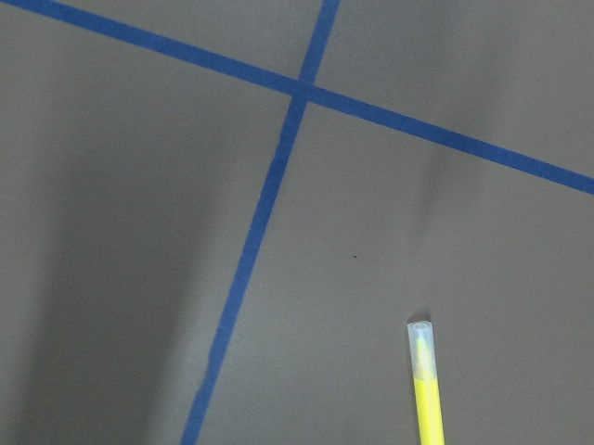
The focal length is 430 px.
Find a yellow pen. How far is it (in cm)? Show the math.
Pixel: (419, 329)
Edge pixels: (414, 384), (438, 382)
Apparent size = sqrt((438 - 414)^2 + (384 - 382)^2) = 24 px
True size: about 1.6 cm
Distance = focal length * true size / apparent size = 430 * 1.6 / 24 = 28.7 cm
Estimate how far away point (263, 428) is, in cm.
28.7
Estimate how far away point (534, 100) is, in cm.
27.3
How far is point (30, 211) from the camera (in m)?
0.264
